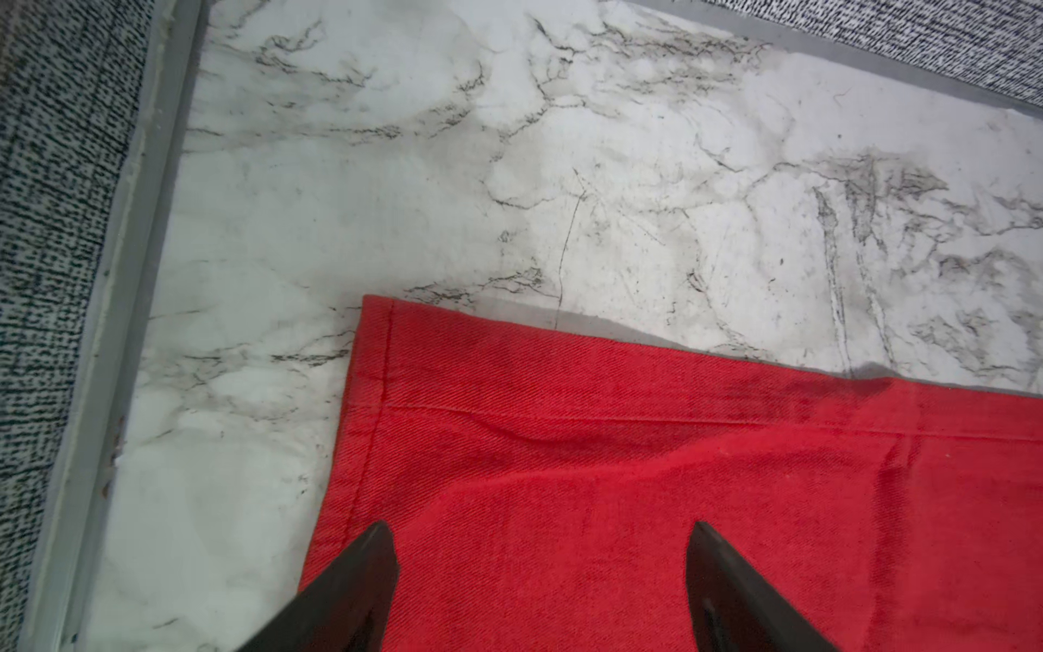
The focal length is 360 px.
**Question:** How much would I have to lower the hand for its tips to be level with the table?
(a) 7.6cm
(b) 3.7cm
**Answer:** a

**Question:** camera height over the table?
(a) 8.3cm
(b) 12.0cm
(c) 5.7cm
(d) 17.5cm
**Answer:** d

